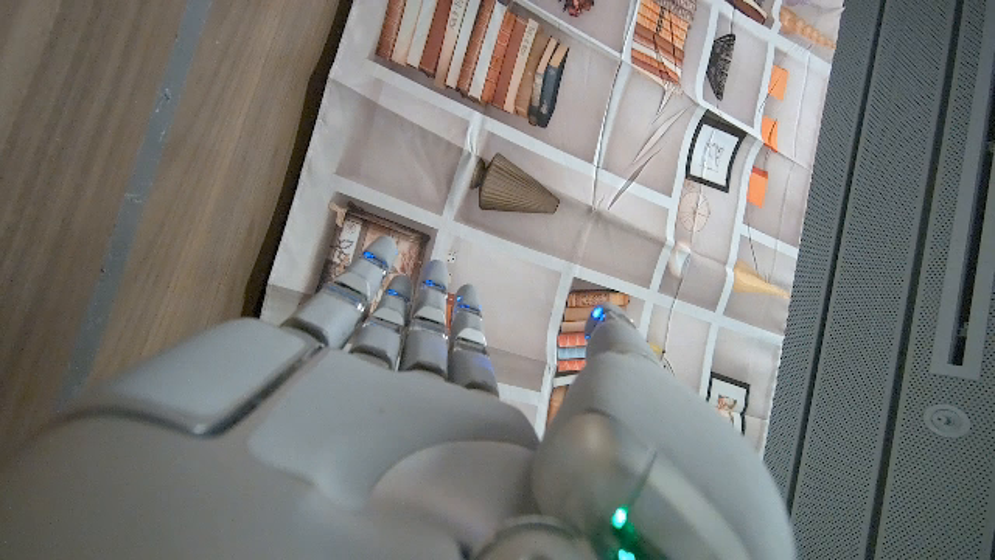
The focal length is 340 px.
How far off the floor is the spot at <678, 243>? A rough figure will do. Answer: It's 57 cm up.
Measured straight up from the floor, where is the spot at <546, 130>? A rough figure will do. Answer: Its height is 31 cm.
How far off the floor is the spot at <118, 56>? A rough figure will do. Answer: Its height is 0 cm.
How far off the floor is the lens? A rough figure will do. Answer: The camera is at 16 cm.
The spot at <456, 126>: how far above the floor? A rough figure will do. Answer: It's 18 cm up.
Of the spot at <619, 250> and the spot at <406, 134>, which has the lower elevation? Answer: The spot at <406, 134> is lower.
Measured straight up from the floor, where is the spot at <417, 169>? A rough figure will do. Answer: It's 15 cm up.
